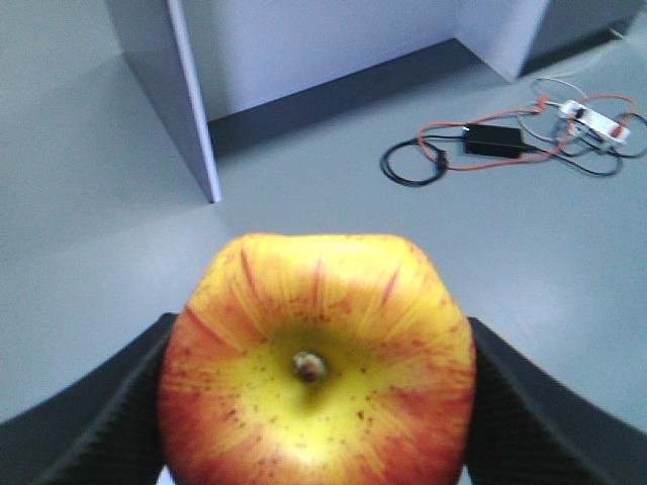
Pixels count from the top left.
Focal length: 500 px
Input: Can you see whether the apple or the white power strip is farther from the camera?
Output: My answer is the white power strip.
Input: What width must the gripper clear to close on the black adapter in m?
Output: Probably around 0.10 metres.
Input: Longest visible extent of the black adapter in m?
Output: Somewhere around 0.20 metres.
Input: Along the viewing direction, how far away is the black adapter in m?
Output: Close to 1.56 metres.
